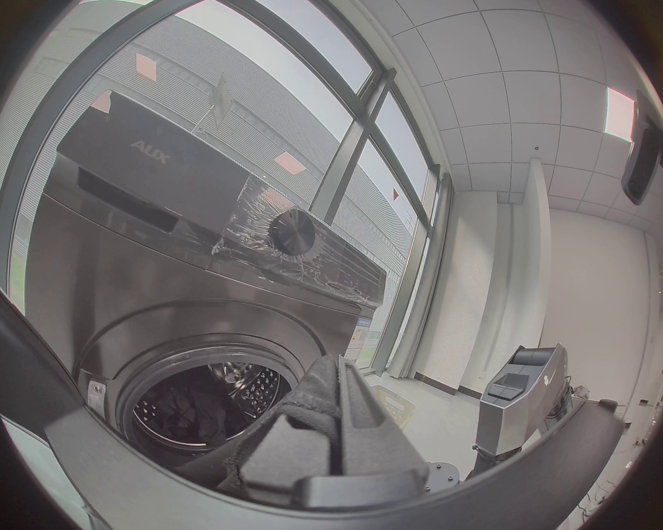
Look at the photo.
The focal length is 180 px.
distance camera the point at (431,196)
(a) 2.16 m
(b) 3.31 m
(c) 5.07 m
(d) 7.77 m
(a) 2.16 m
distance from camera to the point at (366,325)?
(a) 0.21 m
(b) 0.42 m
(b) 0.42 m
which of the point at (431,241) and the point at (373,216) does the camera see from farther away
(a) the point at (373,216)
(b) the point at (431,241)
(b) the point at (431,241)
